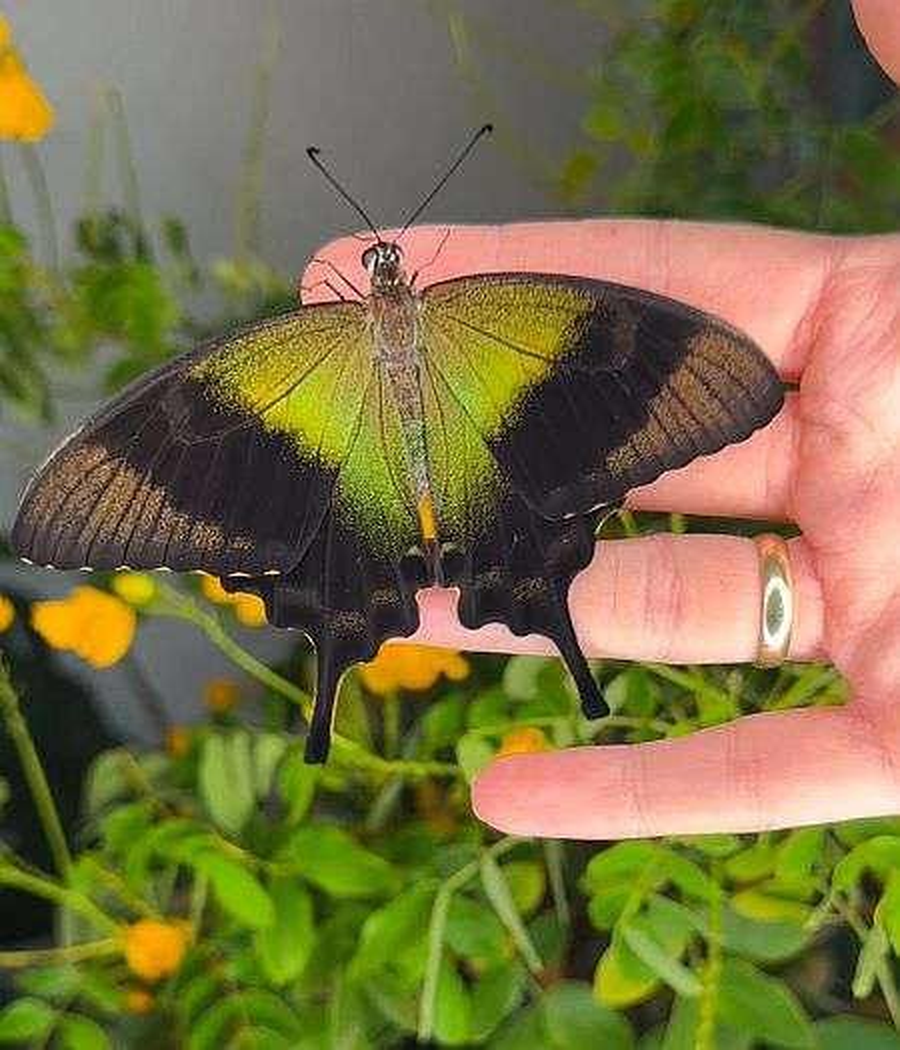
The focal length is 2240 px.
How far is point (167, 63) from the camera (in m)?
0.428
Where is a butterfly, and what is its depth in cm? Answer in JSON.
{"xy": [401, 457], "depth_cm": 32.0}
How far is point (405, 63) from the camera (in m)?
0.440
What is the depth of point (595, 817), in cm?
32.3
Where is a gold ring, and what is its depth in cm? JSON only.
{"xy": [775, 601], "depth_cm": 34.1}
